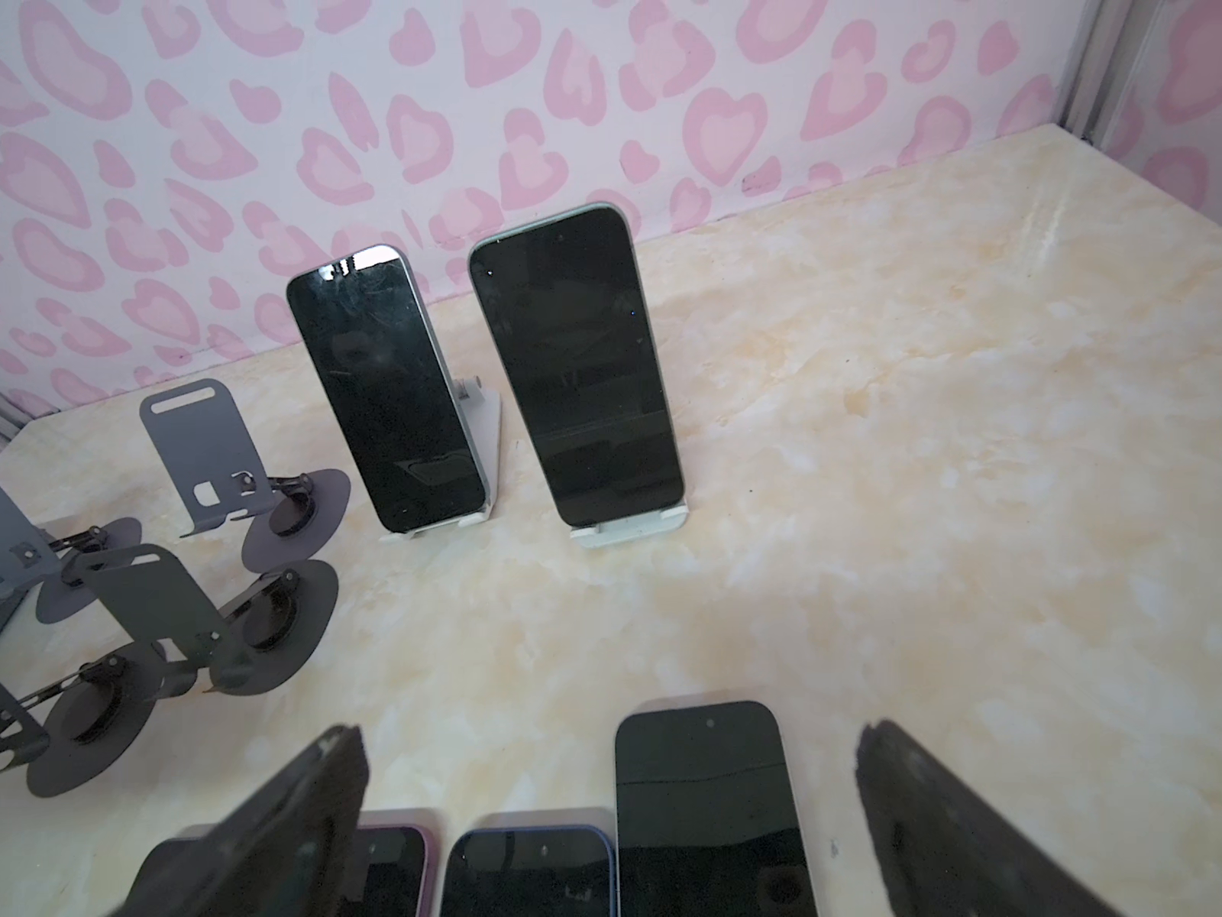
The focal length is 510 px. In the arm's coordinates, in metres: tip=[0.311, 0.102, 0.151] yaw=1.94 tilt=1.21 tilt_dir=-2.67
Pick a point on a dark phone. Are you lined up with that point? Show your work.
Dark phone: pixel (710, 848)
Where the gripper would land if lowered straight down: (707, 856)
Error right in the picture ≈ 0.001 m
Error up in the picture ≈ 0.002 m
Picture right, in the arm's axes = (cos(yaw), sin(yaw)) = (cos(1.94), sin(1.94)) = (-0.361, 0.933)
Picture up, in the arm's axes = (-sin(yaw), cos(yaw)) = (-0.933, -0.361)
Move = error right × picture right + error up × picture up = 0.001 × (-0.361, 0.933) + 0.002 × (-0.933, -0.361) = (-0.002, 0.000) m
New position = tip + move = (0.311, 0.102) + (-0.002, 0.000) = (0.309, 0.102) m
Distance to move = √((-0.002)² + 0.000²) = 0.002 m
Lined up (within 0.02 m)? 0.002 < 0.02, so yes
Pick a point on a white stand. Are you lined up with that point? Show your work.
White stand: pixel (659, 520)
Where the gripper would land if lowered straight down: (707, 856)
Error right in the picture ≈ -0.008 m
Error up in the picture ≈ 0.140 m
Picture right, in the arm's axes = (cos(yaw), sin(yaw)) = (cos(1.94), sin(1.94)) = (-0.361, 0.933)
Picture up, in the arm's axes = (-sin(yaw), cos(yaw)) = (-0.933, -0.361)
Move = error right × picture right + error up × picture up = -0.008 × (-0.361, 0.933) + 0.140 × (-0.933, -0.361) = (-0.128, -0.058) m
New position = tip + move = (0.311, 0.102) + (-0.128, -0.058) = (0.183, 0.044) m
Distance to move = √((-0.128)² + (-0.058)²) = 0.141 m
Lined up (within 0.02 m)? 0.141 ≥ 0.02, so no
